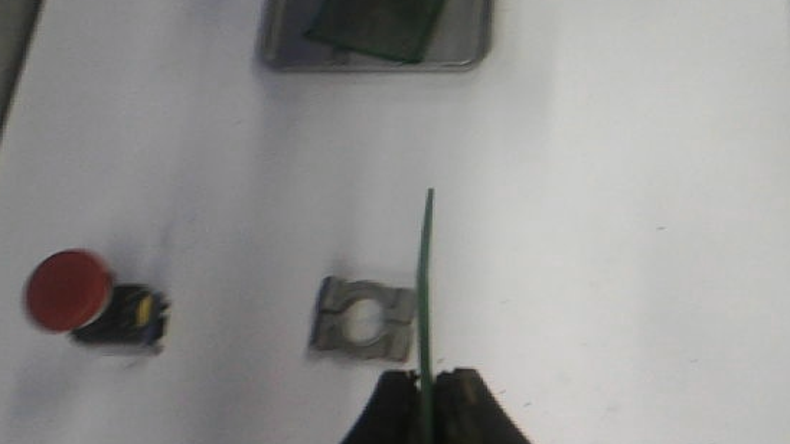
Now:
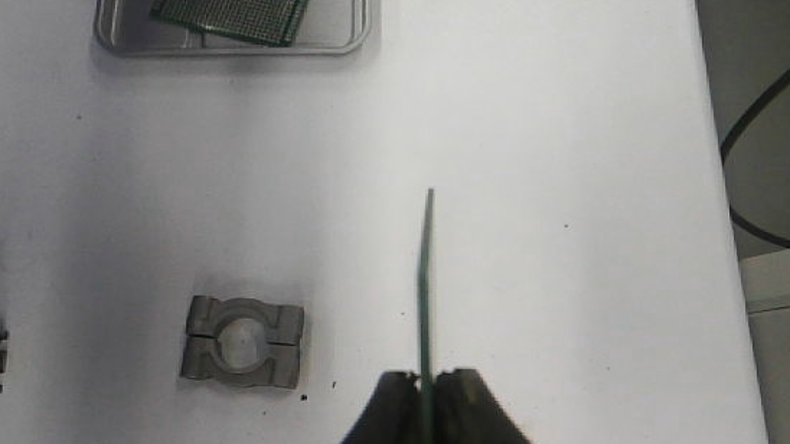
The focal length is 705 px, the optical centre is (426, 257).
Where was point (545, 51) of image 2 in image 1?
[651, 71]
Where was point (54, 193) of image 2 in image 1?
[214, 185]
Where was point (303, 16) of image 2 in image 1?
[431, 38]
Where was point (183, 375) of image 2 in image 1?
[313, 345]
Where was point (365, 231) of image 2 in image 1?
[476, 229]
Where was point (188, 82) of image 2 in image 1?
[328, 94]
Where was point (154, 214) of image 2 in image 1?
[296, 205]
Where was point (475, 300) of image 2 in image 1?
[574, 296]
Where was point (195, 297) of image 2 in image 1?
[326, 278]
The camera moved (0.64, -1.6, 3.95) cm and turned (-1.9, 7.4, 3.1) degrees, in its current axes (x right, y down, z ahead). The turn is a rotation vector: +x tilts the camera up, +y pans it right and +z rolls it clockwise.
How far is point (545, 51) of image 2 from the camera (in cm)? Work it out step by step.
Same point in image 1: (651, 71)
Lens distortion: small
Corrected for the turn = (651, 71) rotated by (1.9, -7.4, -3.1) degrees = (545, 43)
Shift in y = 43 - 51 = -8 px, too small to triangulate
Depth ≈ 38.0 cm
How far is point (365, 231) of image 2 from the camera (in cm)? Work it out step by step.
Same point in image 1: (476, 229)
Lens distortion: small
Corrected for the turn = (476, 229) rotated by (1.9, -7.4, -3.1) degrees = (383, 205)
Shift in y = 205 - 231 = -26 px
Pixels from centre = 205 - 257 = -52 px
Depth = (focal length · move down - pixels from centre · move ahead) / shift = (705 · (-1.6) - (-52) · 3.95) / (-26) = (-1128 - (-205.4)) / (-26) = -922.6 / (-26) = 35.5 cm
